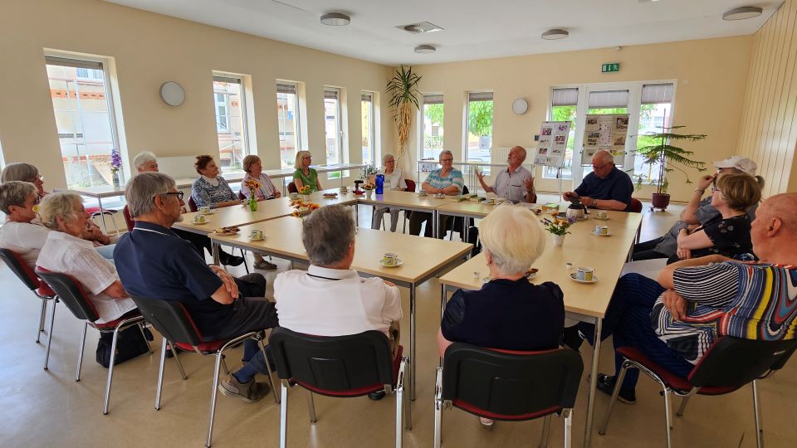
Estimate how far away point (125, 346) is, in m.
2.684
